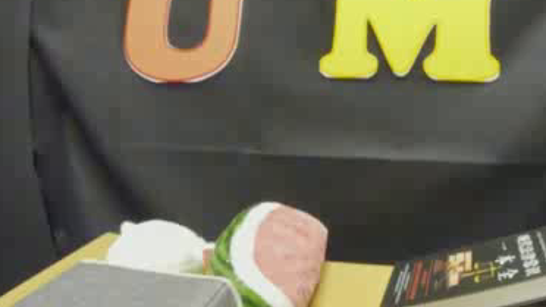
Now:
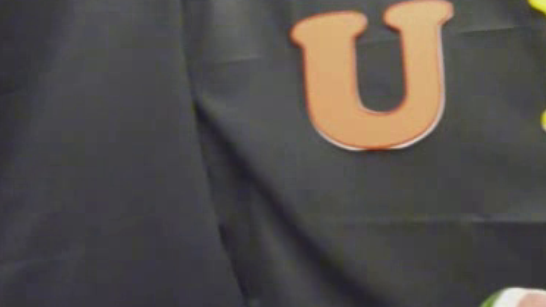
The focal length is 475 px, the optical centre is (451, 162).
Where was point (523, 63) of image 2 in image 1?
[311, 15]
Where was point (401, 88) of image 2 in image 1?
[203, 30]
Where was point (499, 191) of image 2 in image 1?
[271, 127]
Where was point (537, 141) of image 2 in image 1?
[314, 84]
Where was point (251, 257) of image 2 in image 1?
[62, 186]
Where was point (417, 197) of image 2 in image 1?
[201, 129]
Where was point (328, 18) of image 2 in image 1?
out of view
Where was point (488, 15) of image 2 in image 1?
out of view
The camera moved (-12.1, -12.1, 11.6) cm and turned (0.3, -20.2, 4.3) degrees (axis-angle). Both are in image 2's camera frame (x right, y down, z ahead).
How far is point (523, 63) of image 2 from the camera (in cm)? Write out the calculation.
In image 1: (311, 15)
Lens distortion: too large to triangulate
Estimated depth ~ 80.5 cm
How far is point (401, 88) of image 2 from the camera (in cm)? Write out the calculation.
In image 1: (203, 30)
Lens distortion: too large to triangulate
Estimated depth ~ 86.9 cm
